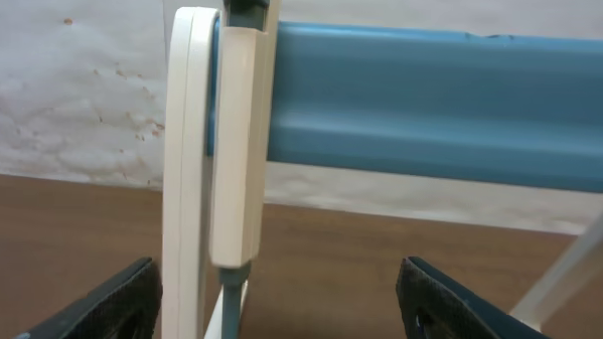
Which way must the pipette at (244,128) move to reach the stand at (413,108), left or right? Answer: right
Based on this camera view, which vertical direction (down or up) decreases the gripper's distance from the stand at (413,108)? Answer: up
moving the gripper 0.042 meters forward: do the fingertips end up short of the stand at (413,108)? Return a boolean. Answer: true
